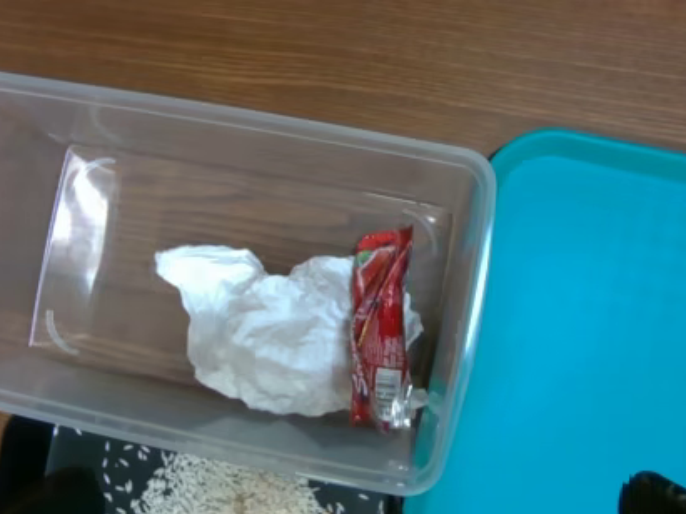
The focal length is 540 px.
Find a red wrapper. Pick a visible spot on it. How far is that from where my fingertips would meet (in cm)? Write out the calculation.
Where the fingertips would meet: pixel (358, 491), depth: about 9.5 cm
Red wrapper: pixel (383, 251), depth: about 36.1 cm
Forward = object depth - fingertip depth = 36.1 - 9.5 = 26.6 cm
Right of the fingertips: about 1.3 cm
Down from the fingertips: about -6.6 cm
Straight-line distance = sqrt(forward^2 + right^2 + down^2) = sqrt(26.6^2 + 1.3^2 + (-6.6)^2) = 27.4 cm
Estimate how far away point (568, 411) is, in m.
0.370
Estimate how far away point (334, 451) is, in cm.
31.1
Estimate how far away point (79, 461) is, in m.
0.394
